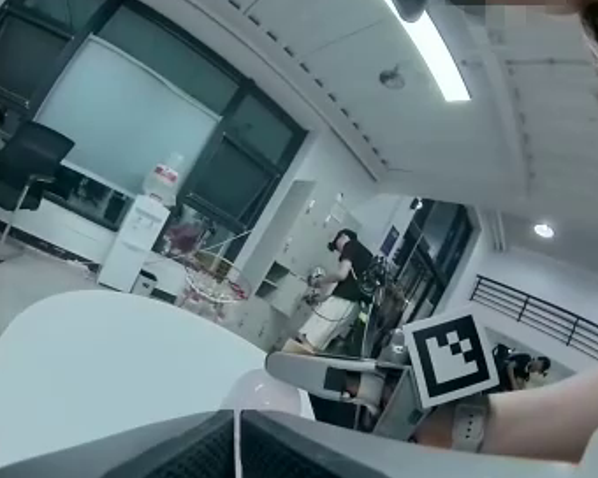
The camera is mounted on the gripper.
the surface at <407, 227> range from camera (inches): 184.4
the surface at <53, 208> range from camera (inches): 66.8
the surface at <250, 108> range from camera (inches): 117.9
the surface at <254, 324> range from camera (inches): 102.8
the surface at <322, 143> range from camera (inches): 128.3
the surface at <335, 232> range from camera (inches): 117.8
